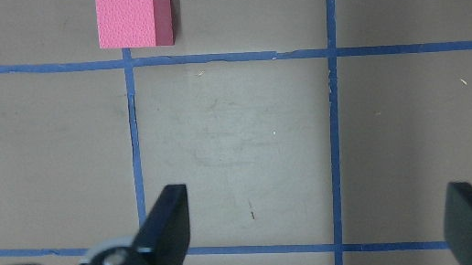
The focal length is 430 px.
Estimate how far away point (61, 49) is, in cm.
50.7
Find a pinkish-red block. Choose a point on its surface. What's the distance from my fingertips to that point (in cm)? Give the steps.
Where the fingertips would meet: pixel (316, 191), depth ≈ 15.9 cm
Pinkish-red block: pixel (134, 17), depth ≈ 44.0 cm
Forward = object depth − fingertip depth = 44.0 − 15.9 = 28.1 cm
Right of the fingertips ≈ -16.7 cm
Down from the fingertips ≈ -11.0 cm
Distance = √(forward² + right² + down²) = √(28.1² + (-16.7)² + (-11.0)²) = 34.5 cm
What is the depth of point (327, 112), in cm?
49.9
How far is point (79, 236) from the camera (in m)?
0.540
